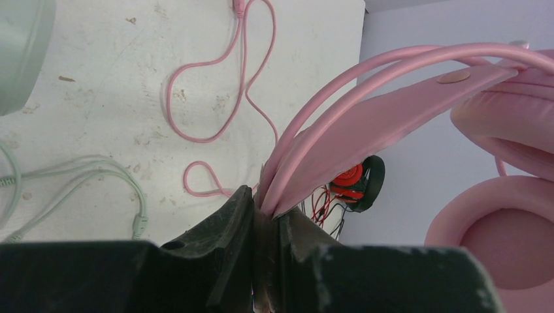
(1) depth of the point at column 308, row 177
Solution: 106 mm
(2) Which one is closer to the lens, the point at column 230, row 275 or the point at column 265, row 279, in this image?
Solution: the point at column 230, row 275
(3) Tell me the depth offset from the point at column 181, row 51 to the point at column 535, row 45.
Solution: 297 mm
